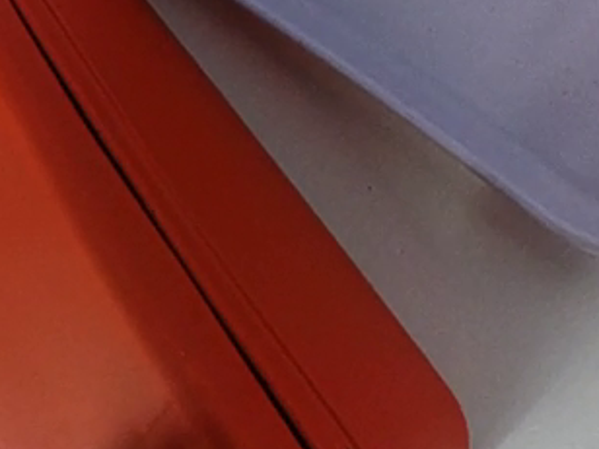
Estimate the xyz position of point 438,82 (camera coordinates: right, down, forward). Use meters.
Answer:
(0.031, -0.031, 0.143)

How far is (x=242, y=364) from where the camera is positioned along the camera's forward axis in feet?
0.319

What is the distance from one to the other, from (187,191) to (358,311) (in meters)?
0.043

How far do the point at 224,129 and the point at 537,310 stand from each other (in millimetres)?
79

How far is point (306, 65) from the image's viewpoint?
0.157 metres

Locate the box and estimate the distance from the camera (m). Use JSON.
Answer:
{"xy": [43, 288], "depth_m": 0.104}

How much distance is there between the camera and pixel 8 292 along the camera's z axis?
0.108 meters

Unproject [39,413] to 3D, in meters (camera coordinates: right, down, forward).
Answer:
(-0.044, 0.032, 0.104)

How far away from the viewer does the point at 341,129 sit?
0.153m

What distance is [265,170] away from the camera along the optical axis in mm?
150

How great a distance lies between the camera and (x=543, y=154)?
0.437 feet

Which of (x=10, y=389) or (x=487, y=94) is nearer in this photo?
(x=10, y=389)

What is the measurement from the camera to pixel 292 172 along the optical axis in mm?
159

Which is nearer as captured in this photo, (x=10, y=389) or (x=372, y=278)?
(x=10, y=389)

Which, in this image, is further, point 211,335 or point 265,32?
point 265,32

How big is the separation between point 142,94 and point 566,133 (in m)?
0.088

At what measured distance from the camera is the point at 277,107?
160mm

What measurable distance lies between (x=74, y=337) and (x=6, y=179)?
0.031m
